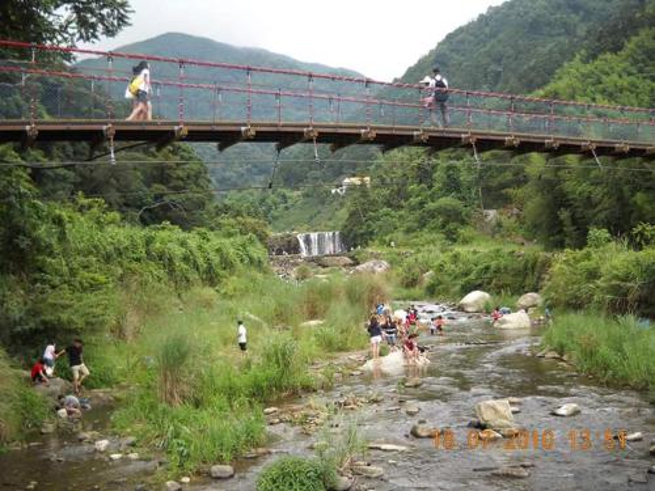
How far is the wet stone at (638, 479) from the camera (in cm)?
850.0
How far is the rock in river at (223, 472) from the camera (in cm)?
918.0
